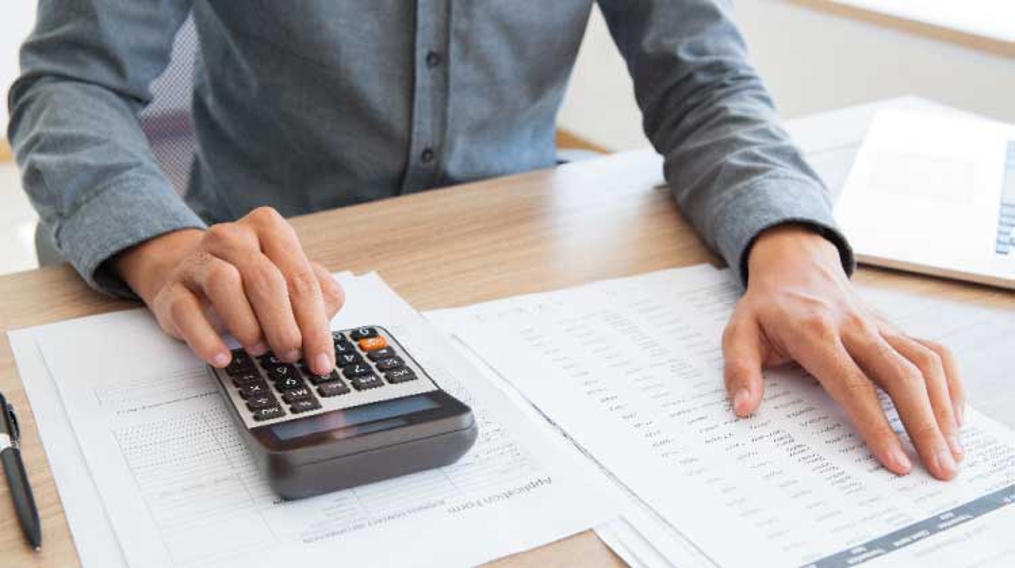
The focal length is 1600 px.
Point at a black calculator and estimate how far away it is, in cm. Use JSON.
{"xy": [344, 415], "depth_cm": 78.0}
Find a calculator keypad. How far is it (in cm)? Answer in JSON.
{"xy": [322, 392], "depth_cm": 80.4}
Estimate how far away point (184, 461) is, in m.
0.78
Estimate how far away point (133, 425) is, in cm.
80.4
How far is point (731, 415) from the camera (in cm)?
84.5
